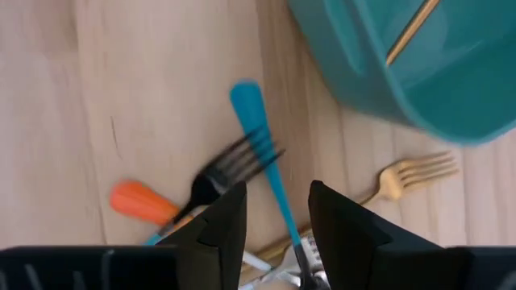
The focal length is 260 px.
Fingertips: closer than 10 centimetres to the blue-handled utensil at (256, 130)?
Yes.

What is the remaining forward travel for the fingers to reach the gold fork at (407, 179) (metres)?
0.072 metres.

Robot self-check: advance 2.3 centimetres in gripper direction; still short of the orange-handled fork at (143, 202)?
Yes.

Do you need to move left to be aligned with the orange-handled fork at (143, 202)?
Yes.

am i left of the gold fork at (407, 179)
Yes.

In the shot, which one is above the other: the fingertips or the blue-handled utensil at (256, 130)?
The blue-handled utensil at (256, 130).

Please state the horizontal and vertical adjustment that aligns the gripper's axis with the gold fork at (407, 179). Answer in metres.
Right: 0.099 metres, down: 0.032 metres.

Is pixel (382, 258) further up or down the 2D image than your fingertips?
Down.

